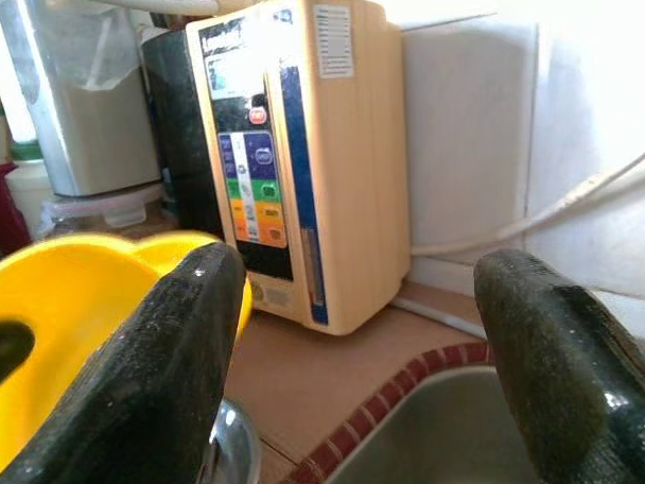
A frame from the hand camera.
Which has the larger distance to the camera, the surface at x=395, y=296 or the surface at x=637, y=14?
surface at x=395, y=296
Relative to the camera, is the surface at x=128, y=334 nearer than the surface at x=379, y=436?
Yes.
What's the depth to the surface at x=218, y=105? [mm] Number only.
364
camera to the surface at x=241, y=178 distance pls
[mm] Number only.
376
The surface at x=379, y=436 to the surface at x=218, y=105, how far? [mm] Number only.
300
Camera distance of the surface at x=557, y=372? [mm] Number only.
65
